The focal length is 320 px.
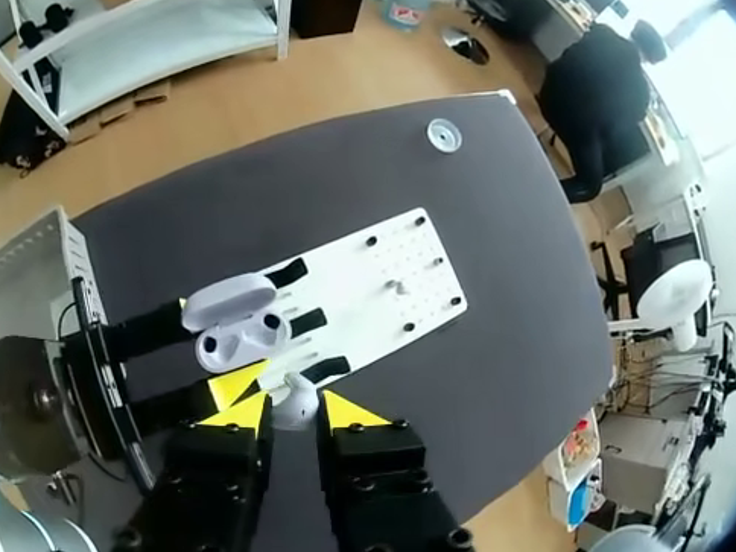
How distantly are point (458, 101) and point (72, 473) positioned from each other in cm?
89.5

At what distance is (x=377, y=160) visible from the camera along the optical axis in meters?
0.453

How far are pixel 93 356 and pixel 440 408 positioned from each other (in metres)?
0.410

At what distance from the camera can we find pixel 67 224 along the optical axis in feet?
0.854

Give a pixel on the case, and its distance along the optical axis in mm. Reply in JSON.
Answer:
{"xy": [241, 341], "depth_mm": 145}

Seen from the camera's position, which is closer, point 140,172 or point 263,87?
point 140,172

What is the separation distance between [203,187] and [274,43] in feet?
4.150

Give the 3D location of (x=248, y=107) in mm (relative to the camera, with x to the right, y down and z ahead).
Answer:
(-490, -751, 1202)

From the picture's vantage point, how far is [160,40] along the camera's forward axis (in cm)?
97.2

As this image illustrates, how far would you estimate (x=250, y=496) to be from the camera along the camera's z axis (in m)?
0.063

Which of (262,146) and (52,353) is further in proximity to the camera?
(262,146)

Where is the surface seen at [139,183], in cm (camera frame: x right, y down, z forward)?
(-90.5, -39.0, 102.1)

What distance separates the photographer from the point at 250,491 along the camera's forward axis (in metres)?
0.064

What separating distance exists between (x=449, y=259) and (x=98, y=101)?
1507mm

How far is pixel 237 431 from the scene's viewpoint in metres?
0.081

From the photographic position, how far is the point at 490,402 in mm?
442

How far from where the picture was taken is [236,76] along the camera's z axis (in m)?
1.211

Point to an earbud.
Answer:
[292, 402]

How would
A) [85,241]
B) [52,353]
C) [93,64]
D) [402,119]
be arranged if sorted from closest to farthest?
[52,353], [85,241], [402,119], [93,64]
